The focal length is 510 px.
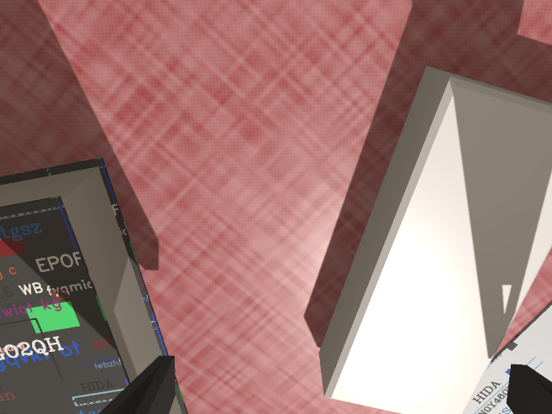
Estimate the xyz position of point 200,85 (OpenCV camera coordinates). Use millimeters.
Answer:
(-19, -30, 124)

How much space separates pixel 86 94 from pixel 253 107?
0.041 m

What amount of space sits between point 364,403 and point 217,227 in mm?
61

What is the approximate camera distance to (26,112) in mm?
127

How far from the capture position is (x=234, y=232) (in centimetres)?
13.9

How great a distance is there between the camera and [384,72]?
12.3cm

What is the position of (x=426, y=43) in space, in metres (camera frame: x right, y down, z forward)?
(0.036, -0.039, 0.120)

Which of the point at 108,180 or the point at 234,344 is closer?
the point at 108,180

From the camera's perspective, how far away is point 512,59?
4.79 inches

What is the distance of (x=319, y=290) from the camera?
5.76 inches

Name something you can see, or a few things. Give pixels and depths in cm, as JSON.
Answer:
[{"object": "block", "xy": [451, 245], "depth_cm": 11.7}]

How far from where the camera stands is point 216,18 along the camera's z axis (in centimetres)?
11.9

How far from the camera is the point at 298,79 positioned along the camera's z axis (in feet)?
0.406

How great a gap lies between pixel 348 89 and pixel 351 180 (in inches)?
0.94

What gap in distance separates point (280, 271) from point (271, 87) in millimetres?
51

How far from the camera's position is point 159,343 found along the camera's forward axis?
0.499 ft
